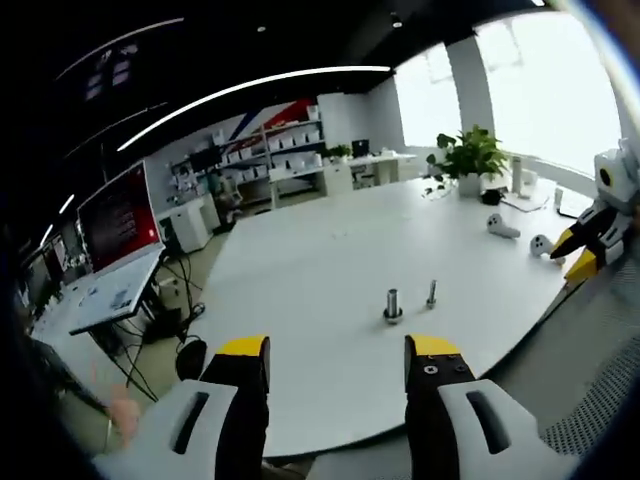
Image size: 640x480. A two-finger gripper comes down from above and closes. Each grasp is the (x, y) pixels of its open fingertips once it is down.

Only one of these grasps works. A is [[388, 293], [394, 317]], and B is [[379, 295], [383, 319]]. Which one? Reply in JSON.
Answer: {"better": "A", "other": "slips"}

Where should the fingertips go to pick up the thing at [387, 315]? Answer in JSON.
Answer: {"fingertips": [[379, 309], [404, 299]]}

